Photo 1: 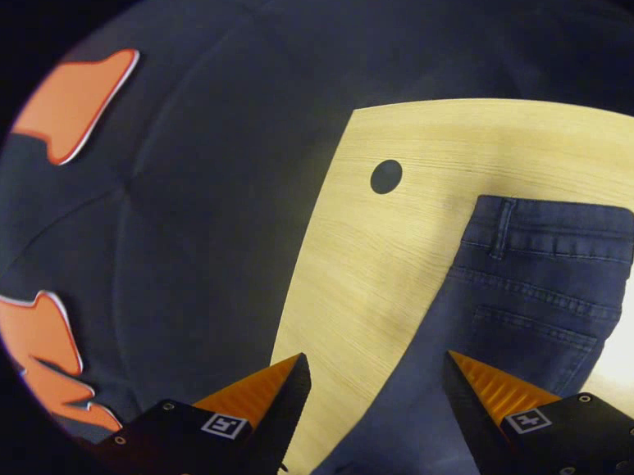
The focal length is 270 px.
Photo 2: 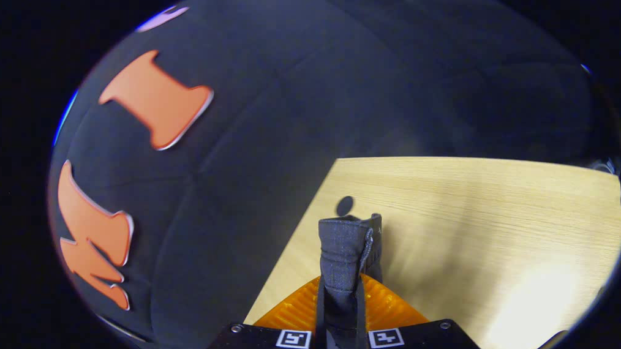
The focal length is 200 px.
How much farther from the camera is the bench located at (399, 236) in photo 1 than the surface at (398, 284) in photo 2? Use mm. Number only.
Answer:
108
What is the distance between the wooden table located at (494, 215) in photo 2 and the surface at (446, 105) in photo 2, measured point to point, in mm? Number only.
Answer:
366
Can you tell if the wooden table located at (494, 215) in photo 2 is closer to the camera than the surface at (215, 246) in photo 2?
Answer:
yes
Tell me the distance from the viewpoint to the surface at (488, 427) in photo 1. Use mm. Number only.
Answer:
56
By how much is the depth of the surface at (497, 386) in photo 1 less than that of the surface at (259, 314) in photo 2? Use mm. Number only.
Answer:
302
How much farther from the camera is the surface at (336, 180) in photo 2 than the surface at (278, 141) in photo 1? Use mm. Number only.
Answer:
132
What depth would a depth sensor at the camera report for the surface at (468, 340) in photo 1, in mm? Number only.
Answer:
209
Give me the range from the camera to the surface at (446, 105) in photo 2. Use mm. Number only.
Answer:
385
